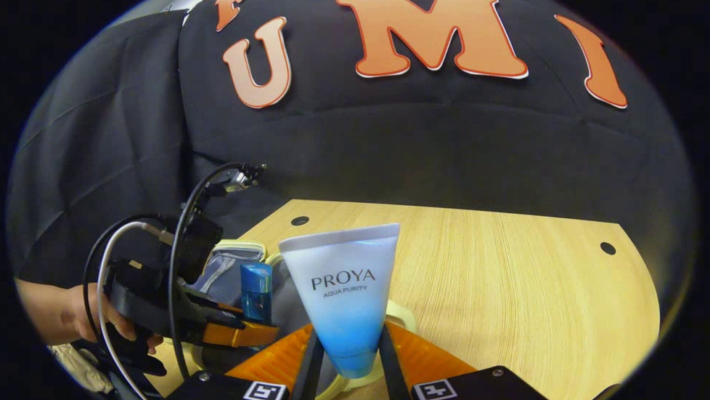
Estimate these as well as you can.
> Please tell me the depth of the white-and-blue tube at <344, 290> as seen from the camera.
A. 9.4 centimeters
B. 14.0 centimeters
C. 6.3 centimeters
A.
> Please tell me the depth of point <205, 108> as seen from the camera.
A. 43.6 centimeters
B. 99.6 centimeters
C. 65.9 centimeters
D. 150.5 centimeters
C.
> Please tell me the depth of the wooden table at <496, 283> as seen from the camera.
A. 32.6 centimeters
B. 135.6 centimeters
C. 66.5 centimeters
A.
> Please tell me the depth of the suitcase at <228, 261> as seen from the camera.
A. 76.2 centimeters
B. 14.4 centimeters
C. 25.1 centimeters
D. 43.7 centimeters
D.
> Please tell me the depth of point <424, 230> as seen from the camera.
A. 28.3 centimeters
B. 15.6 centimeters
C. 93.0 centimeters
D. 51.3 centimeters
D.
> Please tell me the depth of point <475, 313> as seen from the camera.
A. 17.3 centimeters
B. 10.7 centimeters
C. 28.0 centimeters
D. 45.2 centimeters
C.
